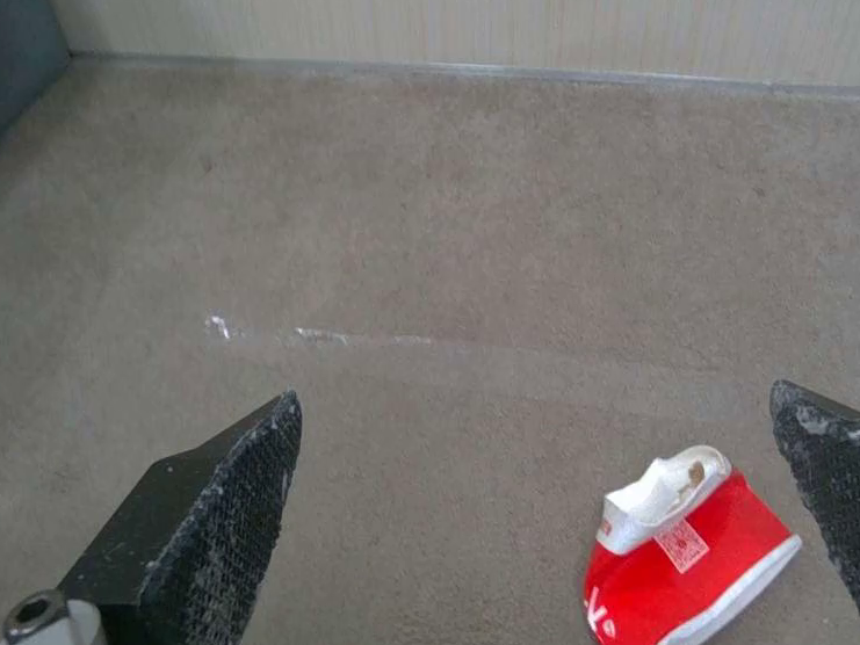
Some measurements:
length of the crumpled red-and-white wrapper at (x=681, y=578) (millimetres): 146
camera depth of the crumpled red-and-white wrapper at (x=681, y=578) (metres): 0.39
